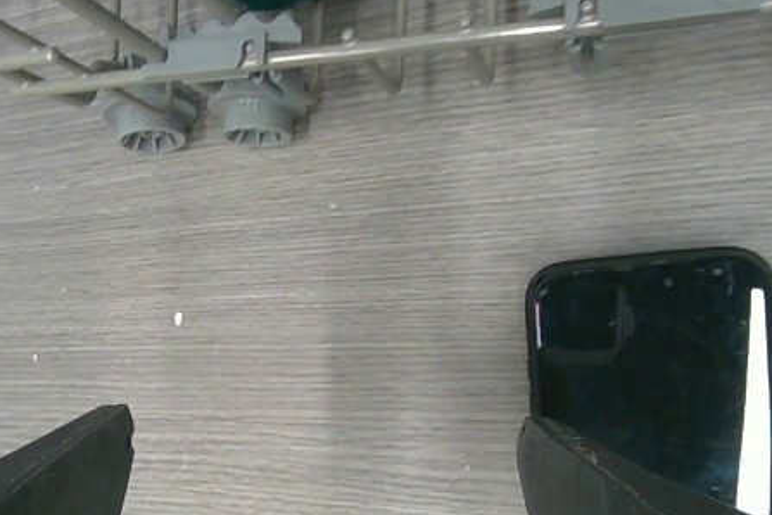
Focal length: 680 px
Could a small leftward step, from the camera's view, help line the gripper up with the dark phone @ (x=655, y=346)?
No
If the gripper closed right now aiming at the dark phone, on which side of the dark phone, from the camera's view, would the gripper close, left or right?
Left
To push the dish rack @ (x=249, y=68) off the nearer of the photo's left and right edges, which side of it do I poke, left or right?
Right
